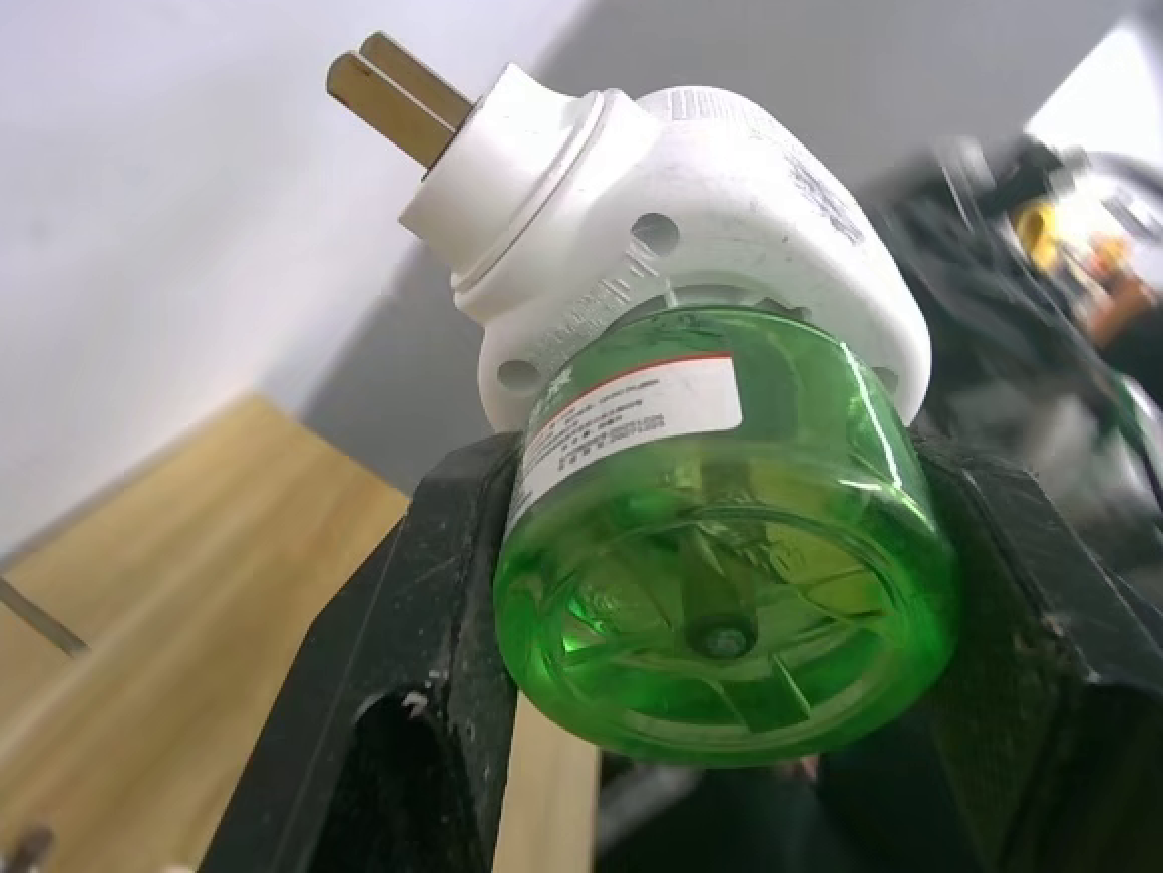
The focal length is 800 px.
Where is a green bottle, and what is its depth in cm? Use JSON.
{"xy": [730, 552], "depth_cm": 6.6}
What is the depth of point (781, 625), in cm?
7.2
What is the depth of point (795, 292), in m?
0.09
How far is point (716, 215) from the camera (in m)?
0.09
